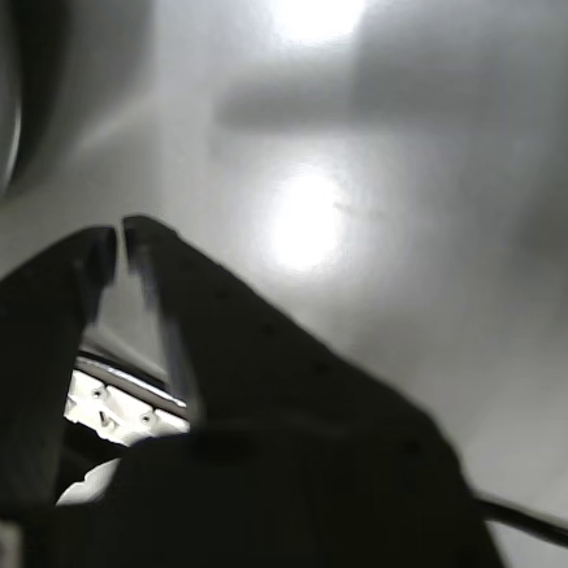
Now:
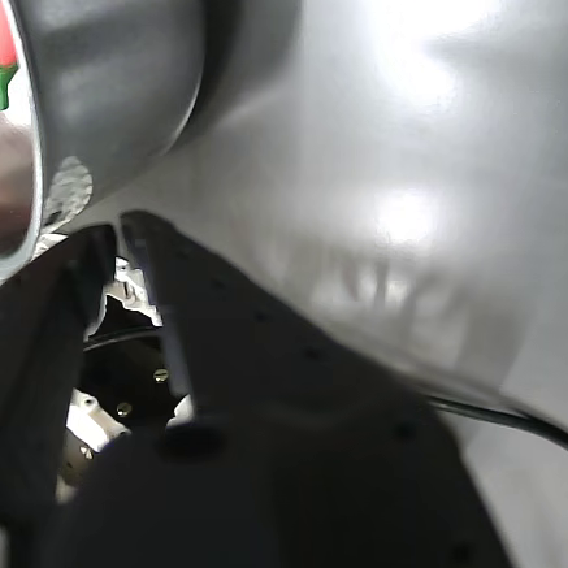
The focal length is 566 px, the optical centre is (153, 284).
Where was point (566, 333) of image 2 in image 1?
[533, 426]
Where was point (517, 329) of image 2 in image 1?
[469, 422]
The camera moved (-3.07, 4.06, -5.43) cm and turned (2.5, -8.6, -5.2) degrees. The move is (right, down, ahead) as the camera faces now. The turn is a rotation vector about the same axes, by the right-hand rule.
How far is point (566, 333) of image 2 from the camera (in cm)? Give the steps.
Match in image 1: (533, 426)
Lens distortion: too large to triangulate
Depth by eye ≈ 16.5 cm
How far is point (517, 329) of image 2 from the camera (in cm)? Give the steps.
Match in image 1: (469, 422)
Lens distortion: too large to triangulate
Depth by eye ≈ 18.3 cm
